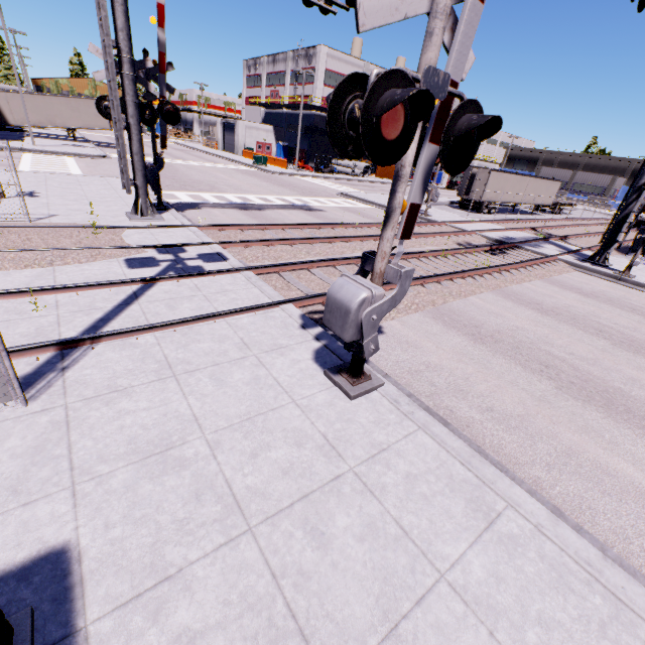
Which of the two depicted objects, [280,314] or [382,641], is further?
[280,314]

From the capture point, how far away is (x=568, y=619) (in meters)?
2.71

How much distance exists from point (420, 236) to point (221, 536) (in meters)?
15.7

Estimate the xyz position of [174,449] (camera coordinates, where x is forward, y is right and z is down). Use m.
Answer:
(3.60, -1.65, 1.42)

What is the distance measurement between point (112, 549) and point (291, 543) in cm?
150

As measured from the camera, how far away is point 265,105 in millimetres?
51031

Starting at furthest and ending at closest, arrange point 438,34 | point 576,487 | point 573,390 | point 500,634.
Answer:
point 573,390
point 576,487
point 438,34
point 500,634

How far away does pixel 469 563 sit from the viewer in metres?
2.99

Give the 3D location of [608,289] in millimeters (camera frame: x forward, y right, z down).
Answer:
(13008, 11524, -1321)

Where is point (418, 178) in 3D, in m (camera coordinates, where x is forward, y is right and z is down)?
(3.85, 1.15, -1.72)

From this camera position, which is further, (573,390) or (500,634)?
(573,390)

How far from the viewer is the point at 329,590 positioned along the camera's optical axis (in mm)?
2658

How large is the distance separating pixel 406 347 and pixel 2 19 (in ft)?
115

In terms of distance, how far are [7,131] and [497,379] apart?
59.4 m

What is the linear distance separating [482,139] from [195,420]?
15.7 feet

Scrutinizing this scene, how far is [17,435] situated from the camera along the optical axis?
3.48 meters

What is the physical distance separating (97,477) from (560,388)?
750 centimetres

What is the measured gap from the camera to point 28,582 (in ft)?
8.00

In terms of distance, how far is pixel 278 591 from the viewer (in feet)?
8.55

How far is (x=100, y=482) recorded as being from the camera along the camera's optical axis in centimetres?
317

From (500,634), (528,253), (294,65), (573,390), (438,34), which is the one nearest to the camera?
(500,634)

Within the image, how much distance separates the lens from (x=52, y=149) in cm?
2533
